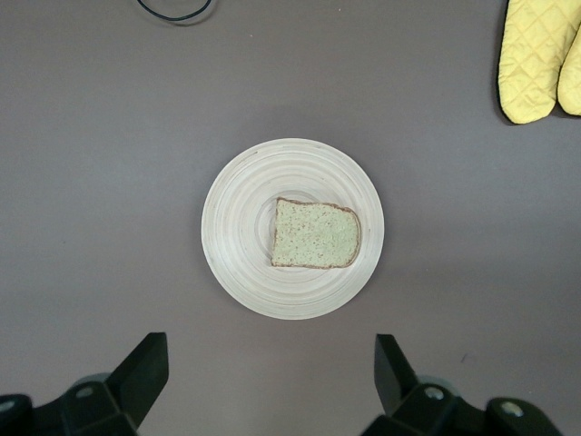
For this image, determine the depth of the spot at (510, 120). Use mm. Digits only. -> 594
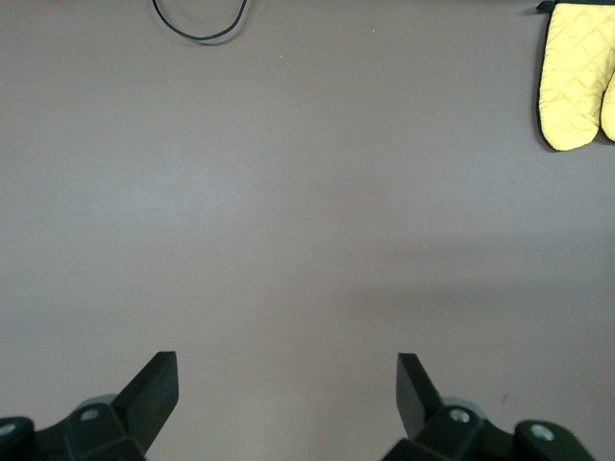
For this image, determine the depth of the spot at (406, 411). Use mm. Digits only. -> 134
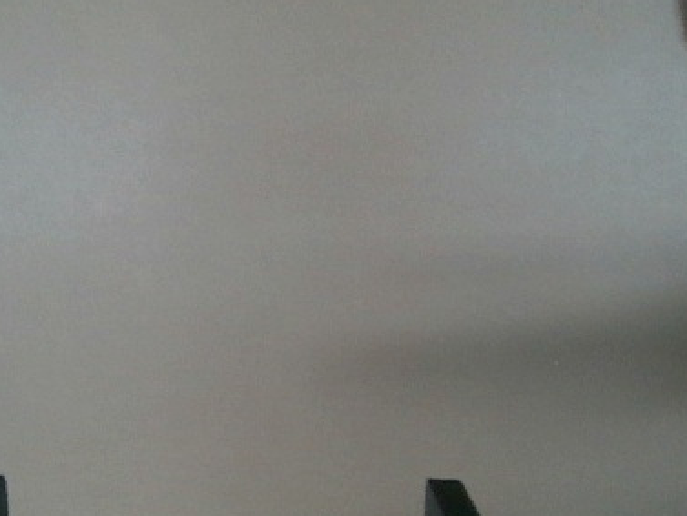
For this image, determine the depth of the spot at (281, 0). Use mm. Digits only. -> 590
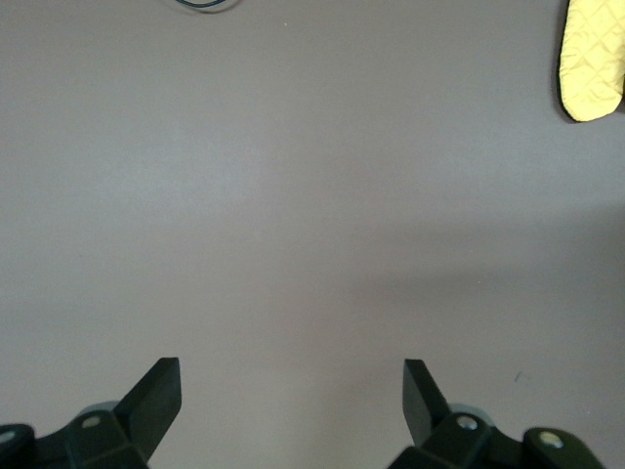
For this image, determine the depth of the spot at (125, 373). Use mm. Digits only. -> 632
